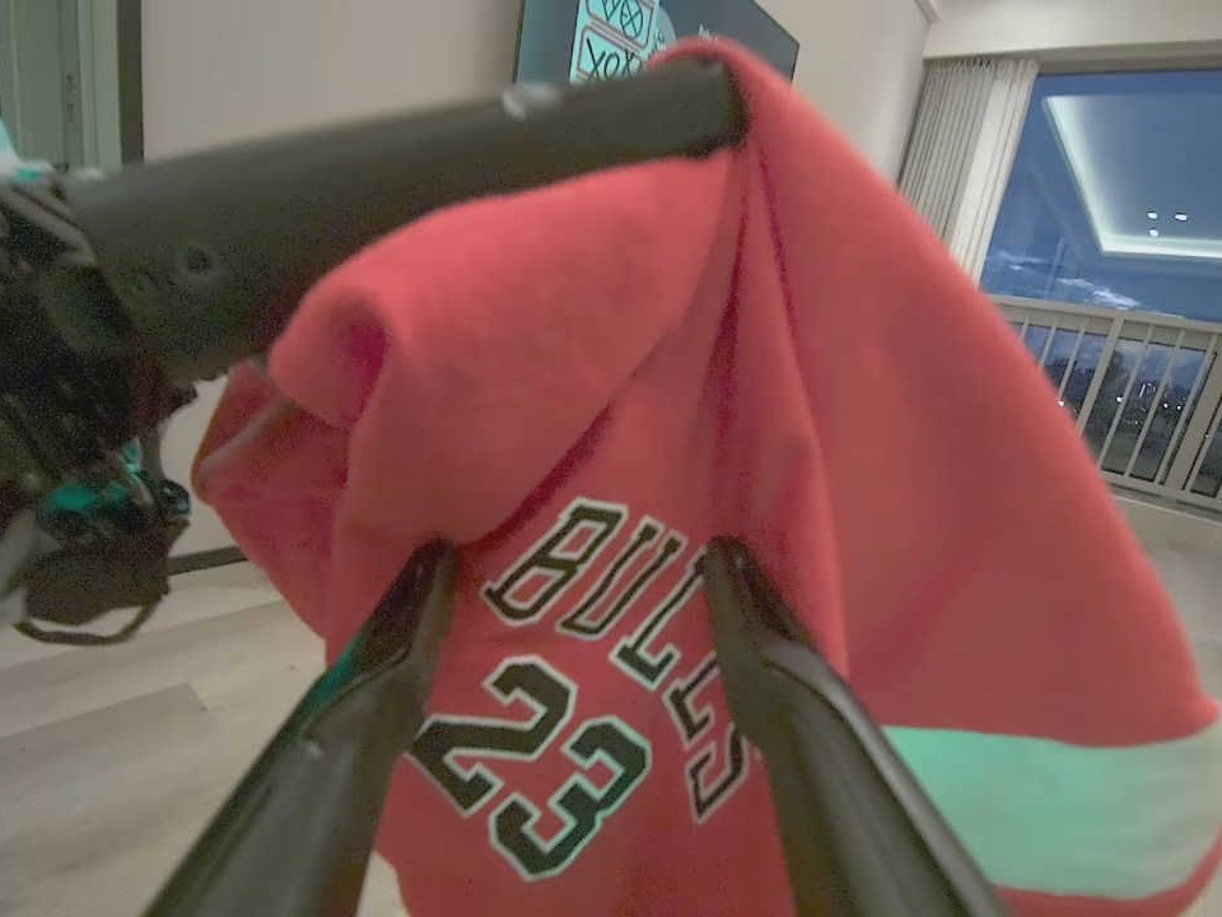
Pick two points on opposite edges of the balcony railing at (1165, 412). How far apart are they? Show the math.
Real size ~ 88.5 cm
Edges: (1153, 495), (1180, 318)
Size in the image = sqrt((1180 - 1153)**2 + (495 - 318)**2) = 179 px
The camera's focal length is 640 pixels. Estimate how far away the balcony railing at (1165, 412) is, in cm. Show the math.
Distance = focal length * real size / size in the image = 640 * 88.5 / 179 = 316.4 cm
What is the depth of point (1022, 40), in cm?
296.4
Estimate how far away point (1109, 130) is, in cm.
313.2
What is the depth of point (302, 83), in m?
1.114
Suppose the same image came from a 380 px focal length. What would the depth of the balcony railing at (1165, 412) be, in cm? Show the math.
Distance = focal length * real size / size in the image = 380 * 88.5 / 179 = 187.9 cm
